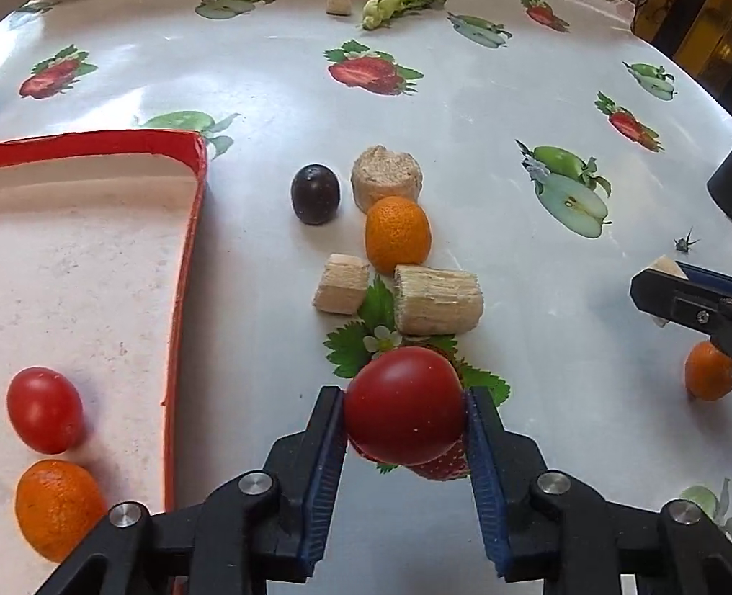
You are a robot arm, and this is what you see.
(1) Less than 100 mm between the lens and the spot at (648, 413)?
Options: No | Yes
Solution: No
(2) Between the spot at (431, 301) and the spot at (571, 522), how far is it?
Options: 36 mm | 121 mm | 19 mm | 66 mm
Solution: 121 mm
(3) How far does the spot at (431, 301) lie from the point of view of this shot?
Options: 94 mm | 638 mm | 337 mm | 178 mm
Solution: 178 mm
